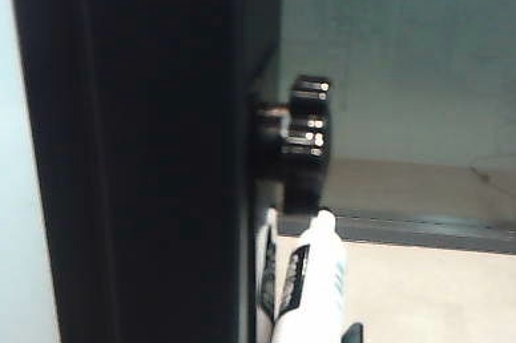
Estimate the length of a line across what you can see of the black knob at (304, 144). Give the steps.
Real span ≈ 1.1 cm
Edges: (257, 144), (330, 144)
Span in the image = 330 − 257 = 73 px
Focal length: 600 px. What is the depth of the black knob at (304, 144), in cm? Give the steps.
Distance from the camera = focal length × real span ÷ span in the image = 600 × 1.1 ÷ 73 = 9.0 cm
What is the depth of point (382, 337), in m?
1.531
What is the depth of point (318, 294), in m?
0.134
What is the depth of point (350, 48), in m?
1.711
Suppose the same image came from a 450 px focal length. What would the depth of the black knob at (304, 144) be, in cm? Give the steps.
Distance from the camera = focal length × real span ÷ span in the image = 450 × 1.1 ÷ 73 = 6.8 cm
